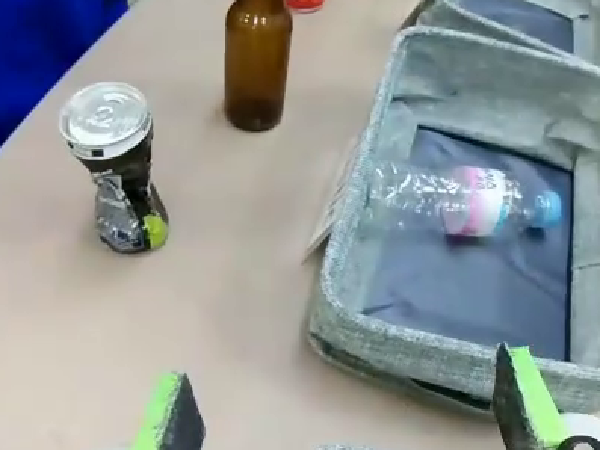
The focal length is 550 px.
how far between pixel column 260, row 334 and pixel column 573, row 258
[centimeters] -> 26.4 cm
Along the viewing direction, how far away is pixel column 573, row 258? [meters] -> 0.420 m
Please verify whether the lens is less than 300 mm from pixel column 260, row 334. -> Nope
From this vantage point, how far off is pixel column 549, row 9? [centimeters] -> 66.6 cm
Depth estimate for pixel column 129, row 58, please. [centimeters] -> 52.6 cm
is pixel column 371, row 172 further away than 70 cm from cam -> Nope
